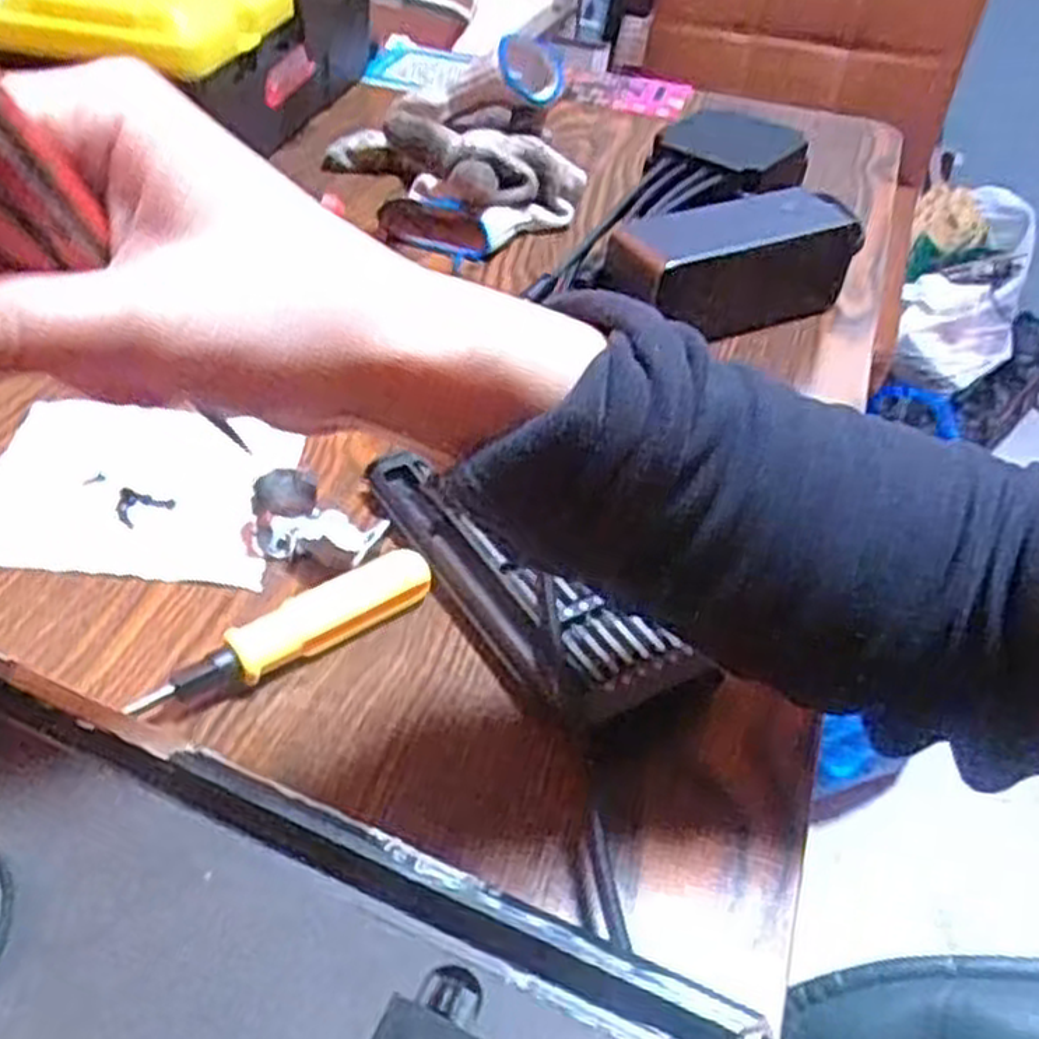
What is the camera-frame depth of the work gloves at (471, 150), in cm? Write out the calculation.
Edges: (328, 171), (546, 44)
Actual size parallel to the image plane: about 16.0 cm
Apparent size = sqrt((546 - 328)^2 + (171 - 44)^2) = 252 px
Focal length: about 1030 px
Distance from the camera = focal length * actual size / apparent size = 1030 * 16.0 / 252 = 65.4 cm
